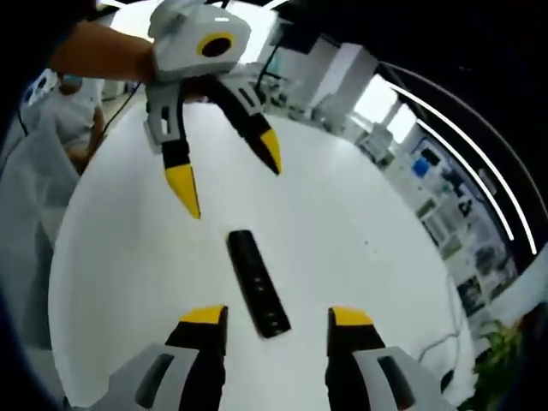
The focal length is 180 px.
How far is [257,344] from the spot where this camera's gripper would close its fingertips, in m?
0.10

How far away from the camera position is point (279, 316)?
19.1 centimetres

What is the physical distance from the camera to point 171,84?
0.353ft

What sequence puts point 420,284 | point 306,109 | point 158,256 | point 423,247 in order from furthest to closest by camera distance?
point 306,109, point 423,247, point 420,284, point 158,256

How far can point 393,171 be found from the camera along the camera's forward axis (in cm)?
230.0

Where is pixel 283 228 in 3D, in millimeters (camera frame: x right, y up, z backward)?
(14, -14, -306)

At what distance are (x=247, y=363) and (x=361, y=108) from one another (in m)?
4.86

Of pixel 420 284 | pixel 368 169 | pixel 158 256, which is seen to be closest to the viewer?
pixel 158 256

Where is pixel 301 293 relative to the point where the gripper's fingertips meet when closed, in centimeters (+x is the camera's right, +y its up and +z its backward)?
(2.5, -4.8, -11.1)

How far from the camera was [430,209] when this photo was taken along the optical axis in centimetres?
181.9

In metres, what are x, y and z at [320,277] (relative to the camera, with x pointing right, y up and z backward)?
(0.070, -0.091, -0.267)

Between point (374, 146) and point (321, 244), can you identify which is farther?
point (374, 146)

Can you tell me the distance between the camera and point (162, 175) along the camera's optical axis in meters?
0.27

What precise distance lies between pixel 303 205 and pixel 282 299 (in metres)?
0.20

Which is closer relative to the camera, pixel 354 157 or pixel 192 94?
pixel 192 94

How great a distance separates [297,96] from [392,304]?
4.12 m

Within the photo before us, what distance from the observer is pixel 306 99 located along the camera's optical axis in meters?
3.30

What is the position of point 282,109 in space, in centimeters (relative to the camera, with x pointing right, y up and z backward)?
(9.3, 141.4, -200.7)

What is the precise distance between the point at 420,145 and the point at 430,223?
2.88 meters

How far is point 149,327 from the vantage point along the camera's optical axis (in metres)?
0.13

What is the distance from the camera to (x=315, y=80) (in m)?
2.95

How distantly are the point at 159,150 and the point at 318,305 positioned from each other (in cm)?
26.5

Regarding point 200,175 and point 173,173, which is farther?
point 200,175

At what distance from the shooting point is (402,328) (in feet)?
0.82

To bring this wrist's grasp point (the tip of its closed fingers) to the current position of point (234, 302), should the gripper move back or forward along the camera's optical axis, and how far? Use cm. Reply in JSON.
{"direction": "forward", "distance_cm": 6.8}

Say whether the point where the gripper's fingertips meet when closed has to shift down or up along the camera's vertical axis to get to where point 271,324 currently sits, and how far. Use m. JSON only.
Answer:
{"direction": "down", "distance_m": 0.063}

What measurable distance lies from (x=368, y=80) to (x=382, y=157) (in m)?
2.35
